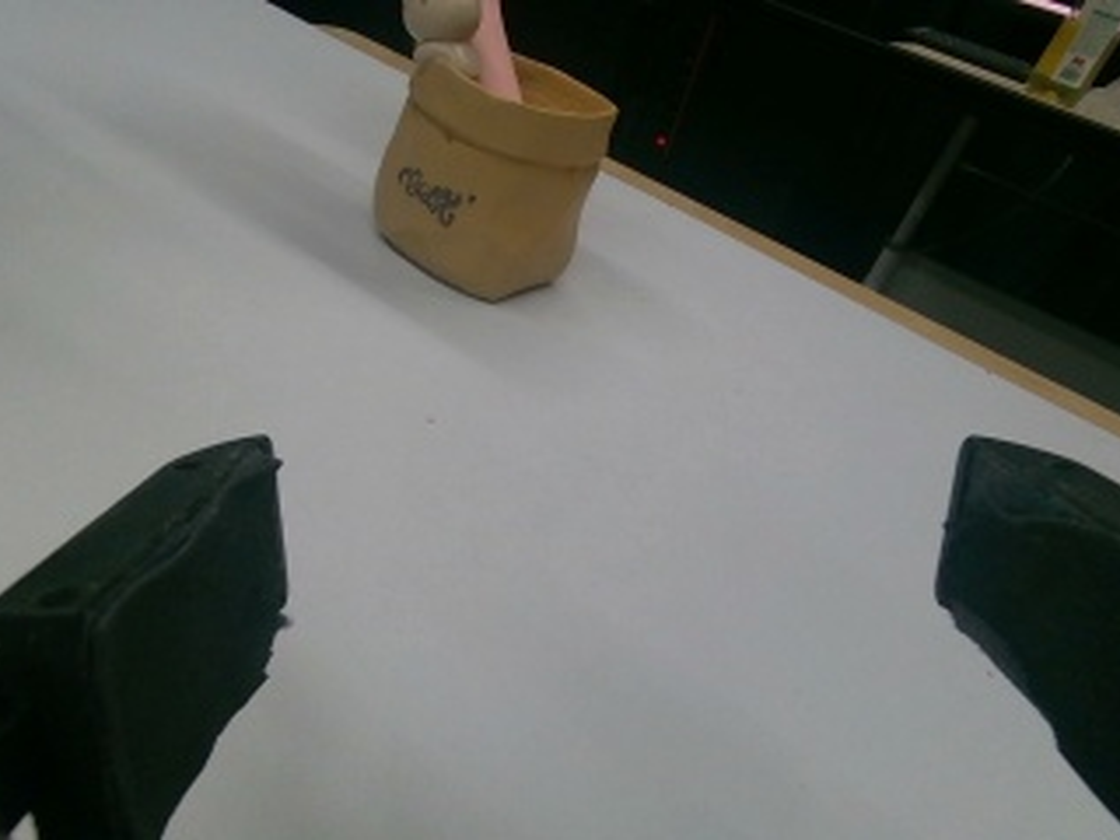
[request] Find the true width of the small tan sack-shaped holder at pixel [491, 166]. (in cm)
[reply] 7.8 centimetres.
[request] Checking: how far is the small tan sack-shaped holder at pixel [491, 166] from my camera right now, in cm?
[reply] 27.0 centimetres.
